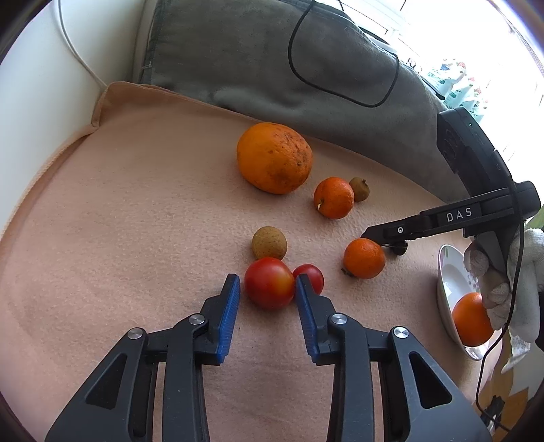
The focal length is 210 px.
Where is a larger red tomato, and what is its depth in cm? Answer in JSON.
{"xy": [269, 281], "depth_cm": 11.6}
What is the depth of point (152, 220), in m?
0.14
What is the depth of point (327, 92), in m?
0.20
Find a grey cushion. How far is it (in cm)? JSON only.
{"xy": [220, 52], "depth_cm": 19.3}
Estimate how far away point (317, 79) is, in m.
0.21
